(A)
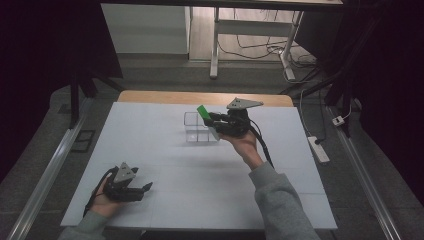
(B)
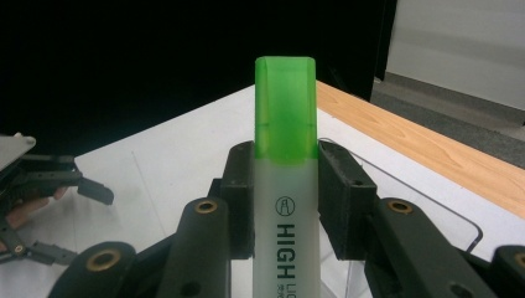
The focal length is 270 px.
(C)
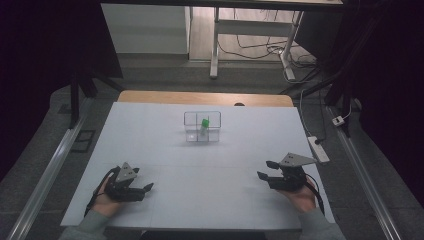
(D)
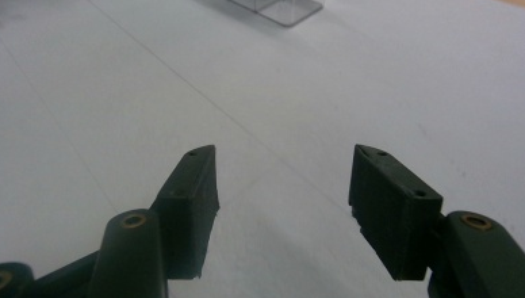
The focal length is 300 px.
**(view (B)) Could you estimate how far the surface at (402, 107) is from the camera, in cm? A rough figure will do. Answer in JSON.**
{"estimate_cm": 155}

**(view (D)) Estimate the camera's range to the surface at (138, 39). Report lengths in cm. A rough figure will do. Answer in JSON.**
{"estimate_cm": 27}

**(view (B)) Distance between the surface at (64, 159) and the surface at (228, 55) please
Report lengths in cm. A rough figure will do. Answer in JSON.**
{"estimate_cm": 76}

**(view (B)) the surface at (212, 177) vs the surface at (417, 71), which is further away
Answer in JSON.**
{"estimate": "surface at (417, 71)"}

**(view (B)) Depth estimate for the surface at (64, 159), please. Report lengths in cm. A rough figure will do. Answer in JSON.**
{"estimate_cm": 30}

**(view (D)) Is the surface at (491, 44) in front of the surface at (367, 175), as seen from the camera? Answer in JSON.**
{"estimate": false}

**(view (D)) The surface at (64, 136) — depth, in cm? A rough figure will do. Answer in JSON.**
{"estimate_cm": 20}

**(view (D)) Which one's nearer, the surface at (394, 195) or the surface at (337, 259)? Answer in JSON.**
{"estimate": "surface at (394, 195)"}

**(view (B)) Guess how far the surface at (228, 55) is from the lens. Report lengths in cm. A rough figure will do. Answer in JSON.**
{"estimate_cm": 97}

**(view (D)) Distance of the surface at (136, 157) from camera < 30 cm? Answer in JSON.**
{"estimate": true}

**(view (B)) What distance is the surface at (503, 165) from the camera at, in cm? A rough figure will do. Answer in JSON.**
{"estimate_cm": 33}

